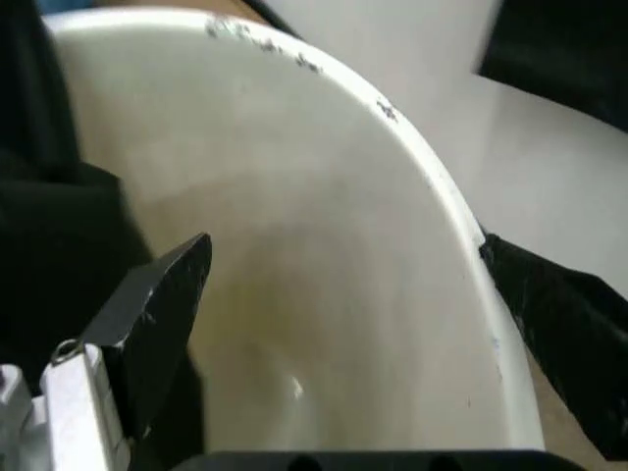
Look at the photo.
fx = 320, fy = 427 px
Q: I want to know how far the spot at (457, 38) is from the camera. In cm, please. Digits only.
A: 32.5
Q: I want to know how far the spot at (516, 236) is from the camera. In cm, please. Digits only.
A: 36.2
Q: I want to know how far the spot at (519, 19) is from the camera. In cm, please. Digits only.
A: 23.6
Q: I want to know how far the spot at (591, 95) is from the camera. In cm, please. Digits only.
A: 23.9
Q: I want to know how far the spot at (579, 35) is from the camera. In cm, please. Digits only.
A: 22.2
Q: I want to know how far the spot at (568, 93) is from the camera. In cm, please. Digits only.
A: 24.8
